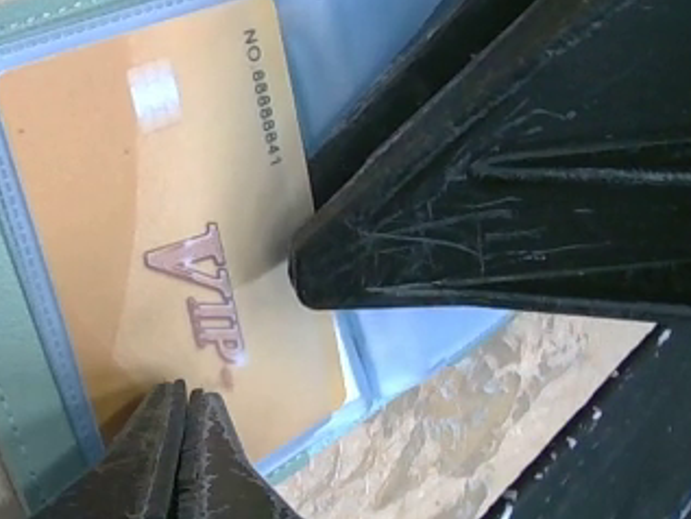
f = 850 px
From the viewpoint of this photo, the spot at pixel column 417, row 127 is 13.6 centimetres away.
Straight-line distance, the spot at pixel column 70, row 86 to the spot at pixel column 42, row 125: 0.8 centimetres.
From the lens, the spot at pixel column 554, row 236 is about 14.2 centimetres away.
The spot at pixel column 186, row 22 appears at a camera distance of 14.1 centimetres.
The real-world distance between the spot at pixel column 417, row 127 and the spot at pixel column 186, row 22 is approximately 4.3 centimetres.
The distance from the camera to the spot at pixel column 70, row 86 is 12.8 centimetres.
